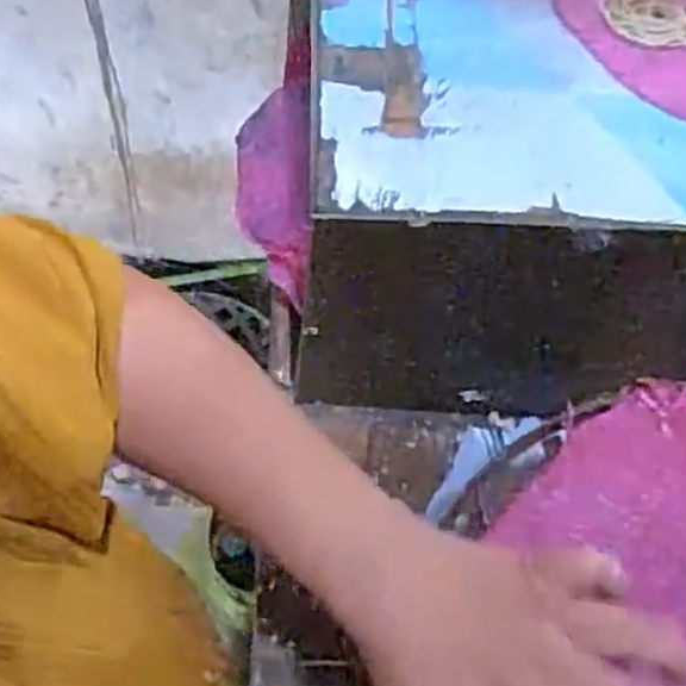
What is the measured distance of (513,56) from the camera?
611 millimetres

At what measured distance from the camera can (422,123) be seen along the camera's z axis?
56.5 centimetres

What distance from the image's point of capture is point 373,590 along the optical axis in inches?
14.53

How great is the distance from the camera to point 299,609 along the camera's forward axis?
62.1 cm

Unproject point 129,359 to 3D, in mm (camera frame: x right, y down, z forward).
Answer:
(-98, 7, 395)

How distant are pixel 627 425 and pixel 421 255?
17.4 cm

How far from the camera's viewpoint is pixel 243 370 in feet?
1.31

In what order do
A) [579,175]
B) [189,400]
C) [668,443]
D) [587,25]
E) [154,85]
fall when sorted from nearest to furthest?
[189,400], [668,443], [579,175], [587,25], [154,85]

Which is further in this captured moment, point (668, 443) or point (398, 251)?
point (398, 251)

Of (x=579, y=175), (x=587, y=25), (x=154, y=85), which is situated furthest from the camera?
(x=154, y=85)

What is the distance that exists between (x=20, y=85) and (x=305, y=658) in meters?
1.04

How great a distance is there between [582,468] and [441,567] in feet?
0.46

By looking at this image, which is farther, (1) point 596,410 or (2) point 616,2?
(2) point 616,2

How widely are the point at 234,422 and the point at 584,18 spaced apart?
43.0cm

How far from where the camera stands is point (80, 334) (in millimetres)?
342

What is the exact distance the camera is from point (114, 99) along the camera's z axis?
133.6 centimetres

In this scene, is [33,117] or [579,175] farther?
[33,117]

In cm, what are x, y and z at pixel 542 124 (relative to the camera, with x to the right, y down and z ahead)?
(12.7, -14.3, 57.1)

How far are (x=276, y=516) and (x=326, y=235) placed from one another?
0.25 m

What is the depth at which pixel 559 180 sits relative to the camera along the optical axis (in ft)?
1.79

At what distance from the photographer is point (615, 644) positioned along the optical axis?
0.35m

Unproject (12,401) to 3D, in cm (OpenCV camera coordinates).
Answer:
(-10.8, 1.9, 28.1)

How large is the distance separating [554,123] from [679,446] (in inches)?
8.46
